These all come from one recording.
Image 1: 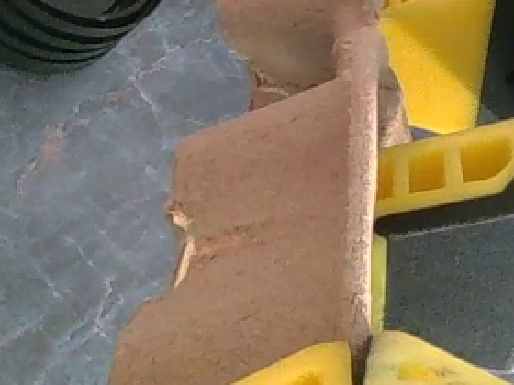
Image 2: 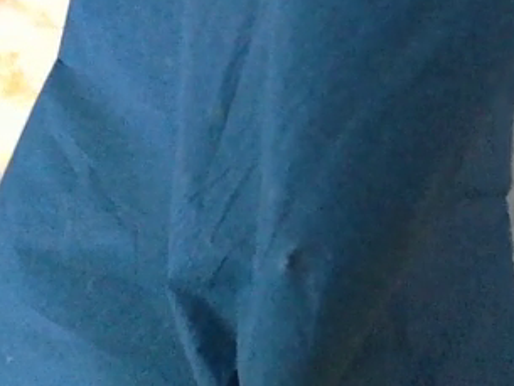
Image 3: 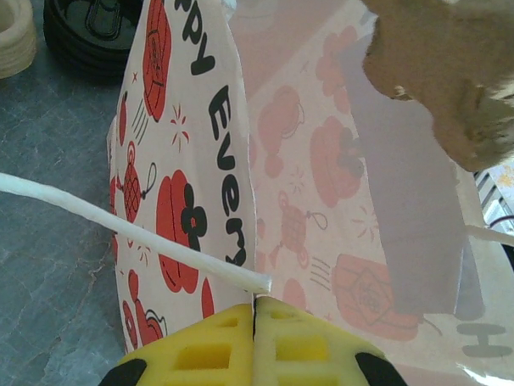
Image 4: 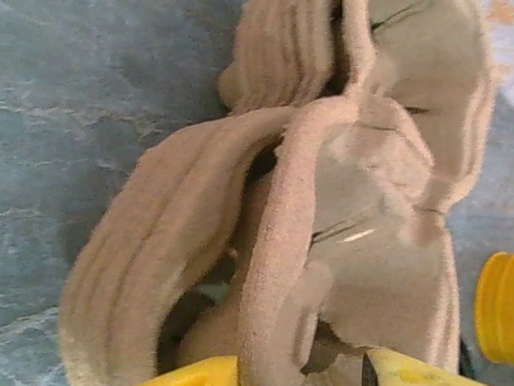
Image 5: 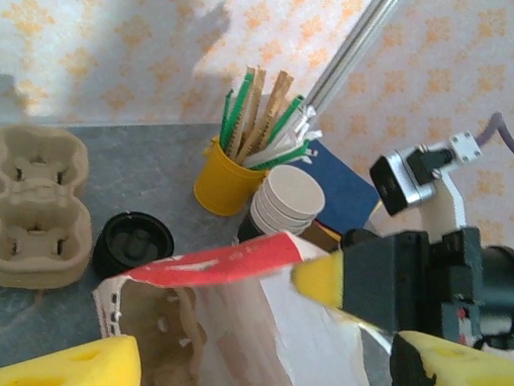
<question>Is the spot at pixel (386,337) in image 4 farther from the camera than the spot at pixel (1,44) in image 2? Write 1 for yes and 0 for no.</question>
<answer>0</answer>
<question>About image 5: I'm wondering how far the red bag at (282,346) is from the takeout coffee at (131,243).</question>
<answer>0.315 meters</answer>
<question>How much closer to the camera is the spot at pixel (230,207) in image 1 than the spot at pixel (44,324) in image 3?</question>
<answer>0.145 meters</answer>
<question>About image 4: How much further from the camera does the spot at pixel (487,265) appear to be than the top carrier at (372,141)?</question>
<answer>0.239 meters</answer>
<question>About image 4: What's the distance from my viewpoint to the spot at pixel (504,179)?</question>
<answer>0.422 meters</answer>
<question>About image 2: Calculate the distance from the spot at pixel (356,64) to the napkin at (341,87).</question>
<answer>0.003 meters</answer>
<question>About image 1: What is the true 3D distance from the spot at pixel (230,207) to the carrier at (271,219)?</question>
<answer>0.008 meters</answer>
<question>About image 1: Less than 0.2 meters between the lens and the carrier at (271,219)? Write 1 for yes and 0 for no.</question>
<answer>1</answer>
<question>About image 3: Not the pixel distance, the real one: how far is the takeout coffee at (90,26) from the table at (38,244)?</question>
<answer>0.196 meters</answer>
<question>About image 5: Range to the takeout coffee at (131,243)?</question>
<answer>0.493 meters</answer>
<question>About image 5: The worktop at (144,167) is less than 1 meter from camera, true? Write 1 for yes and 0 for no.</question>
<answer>1</answer>
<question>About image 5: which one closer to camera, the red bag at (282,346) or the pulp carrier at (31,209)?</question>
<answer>the red bag</answer>
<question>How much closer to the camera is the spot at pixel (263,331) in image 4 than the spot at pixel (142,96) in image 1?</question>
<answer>0.318 meters</answer>
